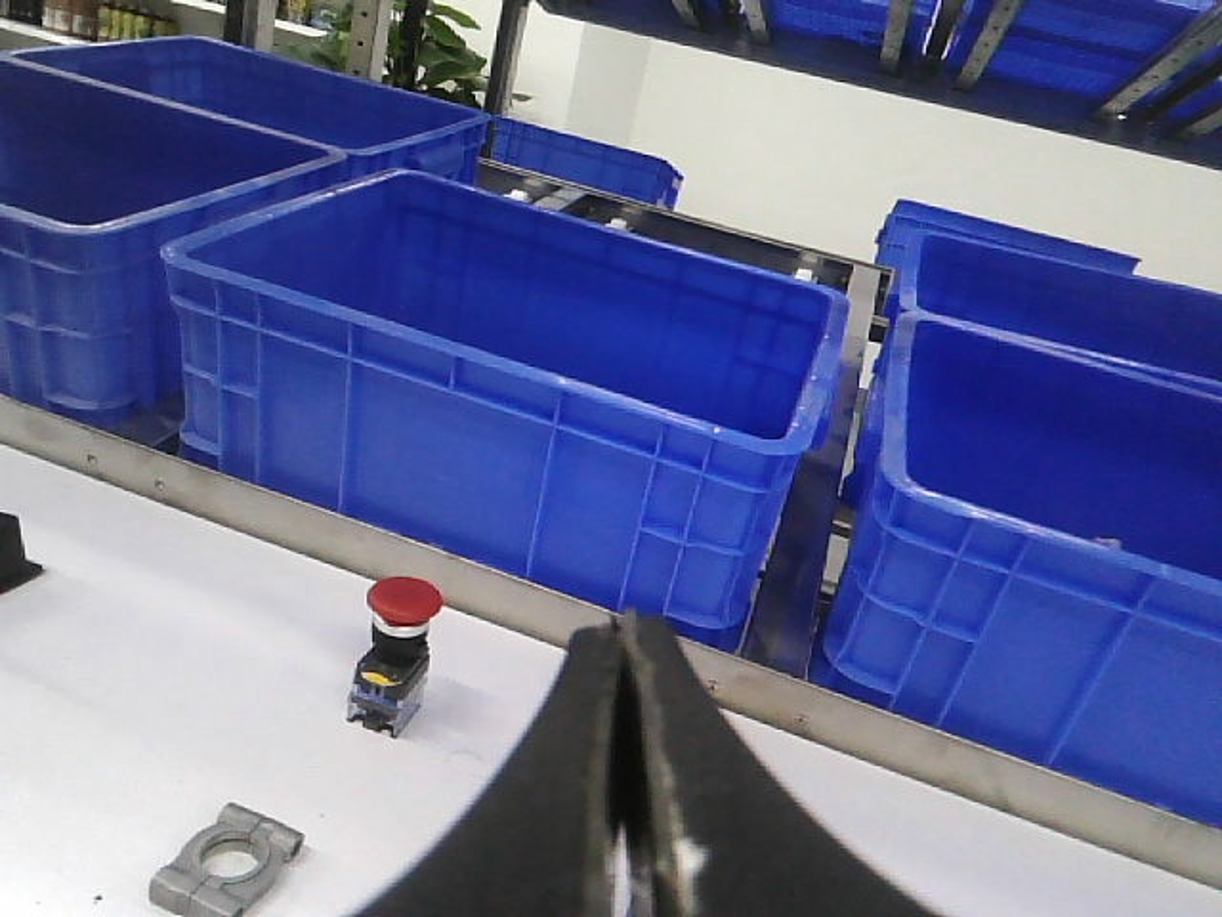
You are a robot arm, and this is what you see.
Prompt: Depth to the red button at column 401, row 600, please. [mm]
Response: 486 millimeters.

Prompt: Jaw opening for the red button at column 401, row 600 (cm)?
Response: 3.8 centimeters.

